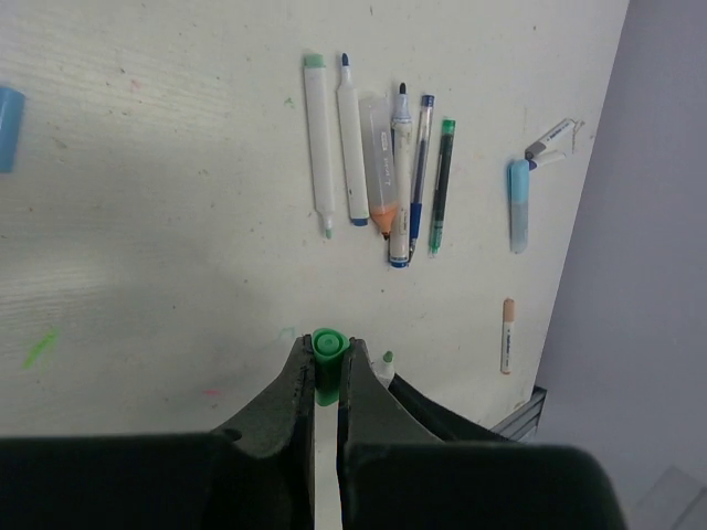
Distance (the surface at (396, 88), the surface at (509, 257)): 29.6 cm.
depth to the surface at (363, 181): 29.4 cm.
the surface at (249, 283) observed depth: 26.0 cm.
